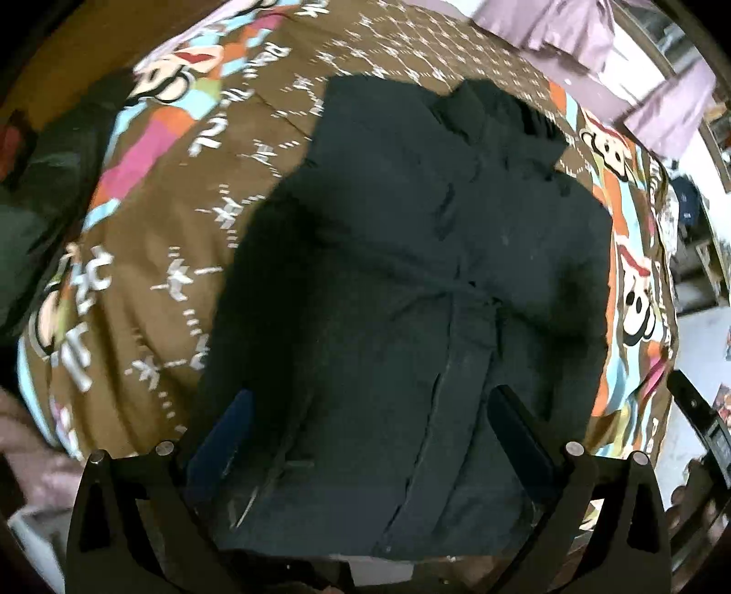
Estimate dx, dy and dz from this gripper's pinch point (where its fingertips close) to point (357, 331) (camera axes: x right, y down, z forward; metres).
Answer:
(-0.009, -0.012, 0.125)

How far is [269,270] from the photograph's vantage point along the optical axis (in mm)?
257

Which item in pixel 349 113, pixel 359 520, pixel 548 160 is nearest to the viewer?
pixel 359 520

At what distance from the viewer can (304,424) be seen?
8.92 inches

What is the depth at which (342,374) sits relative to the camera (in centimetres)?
24.3

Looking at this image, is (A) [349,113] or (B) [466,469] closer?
(B) [466,469]

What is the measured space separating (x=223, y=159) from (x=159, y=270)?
0.189 metres

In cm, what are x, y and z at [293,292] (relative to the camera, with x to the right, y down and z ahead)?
(-6.8, -1.4, 25.5)

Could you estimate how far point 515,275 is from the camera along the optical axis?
0.330 m

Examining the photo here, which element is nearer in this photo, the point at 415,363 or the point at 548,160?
the point at 415,363

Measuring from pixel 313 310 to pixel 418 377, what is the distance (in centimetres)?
12.3

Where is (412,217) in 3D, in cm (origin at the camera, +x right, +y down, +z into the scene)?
(5.2, -10.3, 30.6)

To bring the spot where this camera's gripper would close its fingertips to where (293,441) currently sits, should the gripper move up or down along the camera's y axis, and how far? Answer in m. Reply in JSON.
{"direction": "down", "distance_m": 0.083}

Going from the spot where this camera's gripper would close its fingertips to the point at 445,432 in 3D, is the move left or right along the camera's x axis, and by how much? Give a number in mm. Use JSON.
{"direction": "right", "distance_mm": 85}

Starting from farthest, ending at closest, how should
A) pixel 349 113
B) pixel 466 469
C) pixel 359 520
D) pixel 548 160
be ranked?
pixel 548 160 → pixel 349 113 → pixel 466 469 → pixel 359 520

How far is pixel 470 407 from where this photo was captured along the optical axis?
0.284 meters

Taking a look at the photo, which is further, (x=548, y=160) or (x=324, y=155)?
(x=548, y=160)

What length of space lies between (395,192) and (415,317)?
0.146 m

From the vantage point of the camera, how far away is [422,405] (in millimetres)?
271

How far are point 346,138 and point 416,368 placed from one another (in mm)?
280

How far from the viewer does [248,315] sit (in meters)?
0.241

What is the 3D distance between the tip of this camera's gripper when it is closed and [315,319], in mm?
131

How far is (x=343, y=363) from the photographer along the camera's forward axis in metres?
0.245

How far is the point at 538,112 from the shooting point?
34.4 cm

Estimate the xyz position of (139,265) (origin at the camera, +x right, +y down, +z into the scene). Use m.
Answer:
(-0.242, -0.045, 0.222)

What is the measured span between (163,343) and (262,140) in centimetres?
29.3

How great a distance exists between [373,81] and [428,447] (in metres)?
0.501
